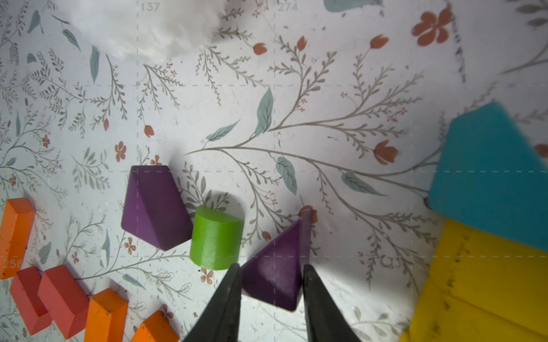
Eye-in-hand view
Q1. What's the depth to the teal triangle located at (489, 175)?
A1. It's 65 millimetres away.

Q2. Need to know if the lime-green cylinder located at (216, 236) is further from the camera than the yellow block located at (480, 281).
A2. Yep.

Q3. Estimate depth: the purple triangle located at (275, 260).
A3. About 96 millimetres from the camera.

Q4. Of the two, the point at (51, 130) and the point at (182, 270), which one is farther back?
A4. The point at (51, 130) is deeper.

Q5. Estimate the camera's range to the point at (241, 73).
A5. It's 131 millimetres away.

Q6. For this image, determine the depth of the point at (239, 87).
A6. The point at (239, 87) sits about 132 millimetres away.

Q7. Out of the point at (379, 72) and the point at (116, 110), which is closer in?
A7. The point at (379, 72) is closer.

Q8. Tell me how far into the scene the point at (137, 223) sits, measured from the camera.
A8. 124 millimetres or so.

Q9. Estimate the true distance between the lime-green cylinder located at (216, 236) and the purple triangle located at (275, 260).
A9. About 44 millimetres.

